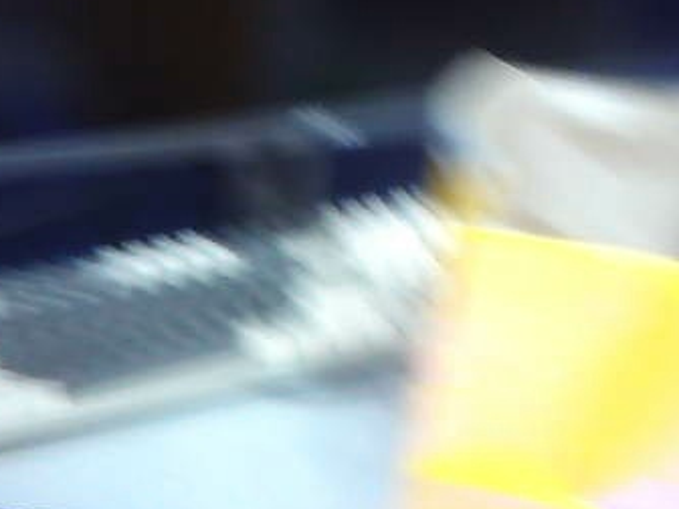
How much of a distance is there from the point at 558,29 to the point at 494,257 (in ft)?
1.43

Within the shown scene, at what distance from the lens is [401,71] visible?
0.59m

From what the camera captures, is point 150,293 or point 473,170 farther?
point 150,293

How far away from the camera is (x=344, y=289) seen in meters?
0.65

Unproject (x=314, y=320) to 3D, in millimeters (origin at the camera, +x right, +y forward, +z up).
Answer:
(-17, 623, -44)

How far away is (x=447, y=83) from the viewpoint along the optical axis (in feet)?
1.99

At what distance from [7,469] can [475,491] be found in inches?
14.91

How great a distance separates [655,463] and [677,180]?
0.14 metres

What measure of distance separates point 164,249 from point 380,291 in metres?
0.16

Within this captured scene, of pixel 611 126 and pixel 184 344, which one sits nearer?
pixel 611 126

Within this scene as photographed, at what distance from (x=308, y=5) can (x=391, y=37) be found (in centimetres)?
6.1

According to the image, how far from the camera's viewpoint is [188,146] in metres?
0.56

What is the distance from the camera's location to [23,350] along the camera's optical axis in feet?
1.93

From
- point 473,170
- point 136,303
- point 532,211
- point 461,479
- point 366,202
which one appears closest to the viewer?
point 461,479

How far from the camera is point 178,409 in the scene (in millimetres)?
600

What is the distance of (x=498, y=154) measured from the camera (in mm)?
310

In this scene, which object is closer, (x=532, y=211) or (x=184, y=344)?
(x=532, y=211)

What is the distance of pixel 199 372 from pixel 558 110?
32.7 centimetres

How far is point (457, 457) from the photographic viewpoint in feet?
0.83

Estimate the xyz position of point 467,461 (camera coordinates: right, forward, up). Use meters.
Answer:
(0.035, 0.252, -0.056)

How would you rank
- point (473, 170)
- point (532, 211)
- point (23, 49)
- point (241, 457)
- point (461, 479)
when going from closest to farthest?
point (461, 479) → point (473, 170) → point (532, 211) → point (23, 49) → point (241, 457)

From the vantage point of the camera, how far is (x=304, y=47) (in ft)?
1.81

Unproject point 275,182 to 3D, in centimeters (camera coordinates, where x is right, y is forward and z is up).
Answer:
(-4.9, 70.1, 5.5)
